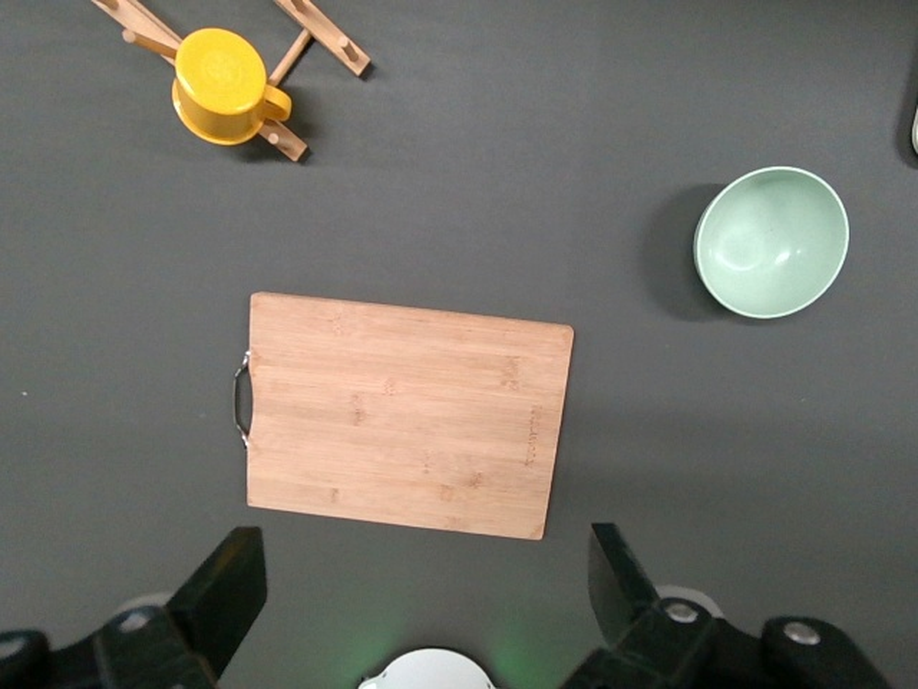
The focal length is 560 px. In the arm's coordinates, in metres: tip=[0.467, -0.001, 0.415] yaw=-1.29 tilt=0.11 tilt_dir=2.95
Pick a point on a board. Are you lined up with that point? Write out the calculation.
Board: pixel (399, 415)
Where the gripper would land: (472, 338)
Error right in the image ~ -0.079 m
Error up in the image ~ -0.081 m
Image right, in the arm's axes = (cos(yaw), sin(yaw)) = (cos(-1.29), sin(-1.29)) = (0.277, -0.961)
Image up, in the arm's axes = (-sin(yaw), cos(yaw)) = (0.961, 0.277)
Move = error right * image right + error up * image up = -0.079 * (0.277, -0.961) + (-0.081) * (0.961, 0.277) = (-0.100, 0.053) m
Goal = tip + move = (0.467, -0.001) + (-0.100, 0.053) = (0.367, 0.052) m
Distance to move = sqrt((-0.100)**2 + 0.053**2) = 0.113 m
Lined up (within 0.02 m)? 0.113 >= 0.02, so no
